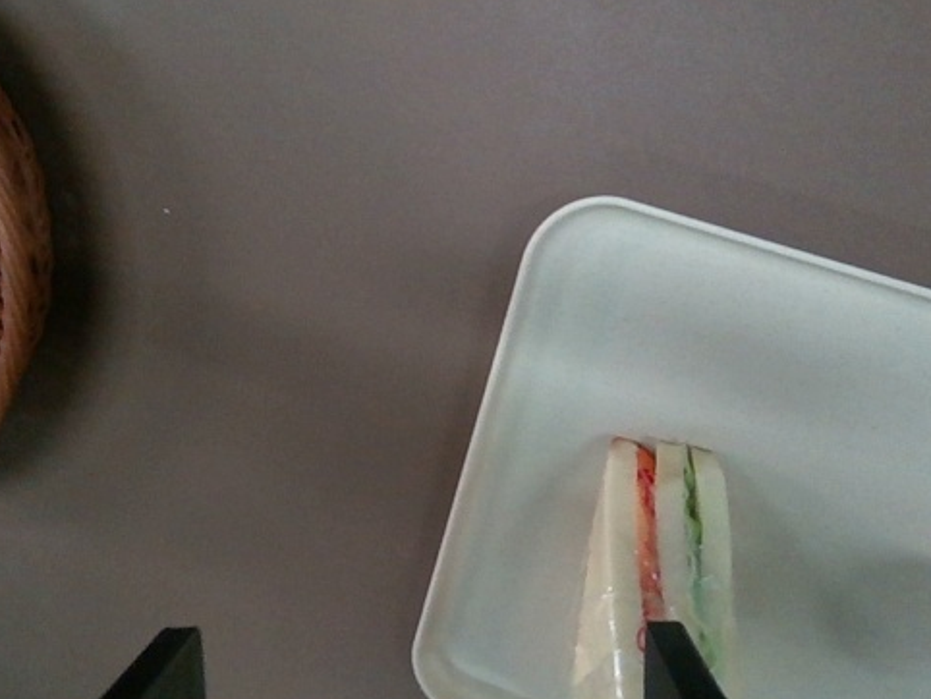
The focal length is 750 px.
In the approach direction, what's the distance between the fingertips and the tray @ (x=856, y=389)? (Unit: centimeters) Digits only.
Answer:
14
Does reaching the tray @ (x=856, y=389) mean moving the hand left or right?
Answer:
right
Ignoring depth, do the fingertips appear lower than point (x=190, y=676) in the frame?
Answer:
no
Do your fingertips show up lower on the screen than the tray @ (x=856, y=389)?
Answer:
yes
